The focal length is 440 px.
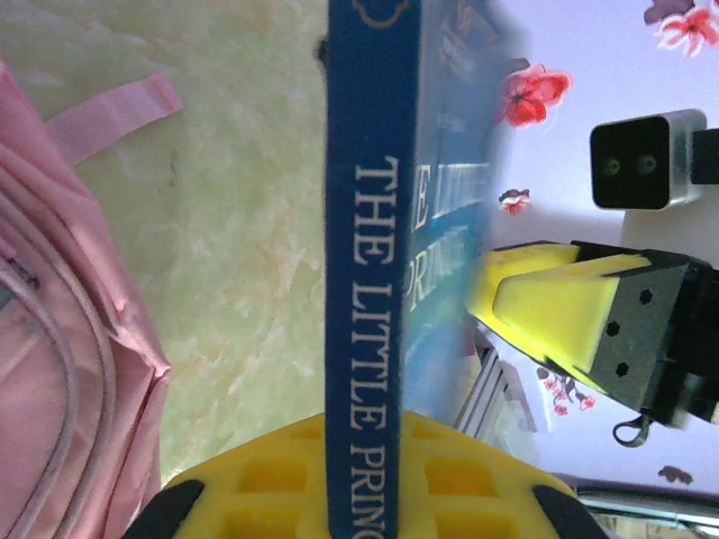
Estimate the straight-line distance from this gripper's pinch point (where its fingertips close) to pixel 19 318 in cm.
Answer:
12.7

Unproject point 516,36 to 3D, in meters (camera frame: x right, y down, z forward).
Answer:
(0.191, -0.283, 0.532)

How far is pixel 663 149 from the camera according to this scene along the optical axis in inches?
7.35

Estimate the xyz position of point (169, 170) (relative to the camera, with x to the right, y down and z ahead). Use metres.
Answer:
(-0.128, -0.067, 0.296)

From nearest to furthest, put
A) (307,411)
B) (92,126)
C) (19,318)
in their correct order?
(19,318), (92,126), (307,411)

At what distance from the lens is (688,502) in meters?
0.644

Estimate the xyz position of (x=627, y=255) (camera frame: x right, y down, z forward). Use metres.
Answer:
(0.111, -0.006, 0.182)

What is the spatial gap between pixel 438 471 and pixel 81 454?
16.7 cm

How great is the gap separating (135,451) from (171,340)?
0.097m

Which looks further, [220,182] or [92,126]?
[220,182]

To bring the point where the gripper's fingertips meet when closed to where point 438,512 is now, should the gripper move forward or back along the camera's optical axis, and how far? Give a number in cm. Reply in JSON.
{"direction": "back", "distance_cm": 3.9}

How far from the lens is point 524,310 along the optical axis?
16.0 centimetres

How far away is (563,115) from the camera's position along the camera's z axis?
21.46 inches

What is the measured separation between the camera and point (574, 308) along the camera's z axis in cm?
15.3

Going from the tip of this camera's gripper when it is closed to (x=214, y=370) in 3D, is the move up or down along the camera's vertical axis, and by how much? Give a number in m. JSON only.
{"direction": "down", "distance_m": 0.039}

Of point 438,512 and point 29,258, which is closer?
point 438,512

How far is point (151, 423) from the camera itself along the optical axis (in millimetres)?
198

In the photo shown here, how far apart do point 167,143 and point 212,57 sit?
0.090 m

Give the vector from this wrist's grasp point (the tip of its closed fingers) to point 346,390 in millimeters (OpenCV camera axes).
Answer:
(-2, -17, -47)

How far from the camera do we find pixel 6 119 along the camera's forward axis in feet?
0.583

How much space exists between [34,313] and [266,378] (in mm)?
203

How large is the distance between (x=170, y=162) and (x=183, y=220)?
4.0cm

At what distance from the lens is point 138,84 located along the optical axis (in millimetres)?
283

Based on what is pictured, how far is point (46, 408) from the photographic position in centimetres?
15.0

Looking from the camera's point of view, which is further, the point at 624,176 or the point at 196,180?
the point at 196,180

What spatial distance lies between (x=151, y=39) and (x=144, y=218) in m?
0.126

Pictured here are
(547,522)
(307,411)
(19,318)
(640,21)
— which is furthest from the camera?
(640,21)
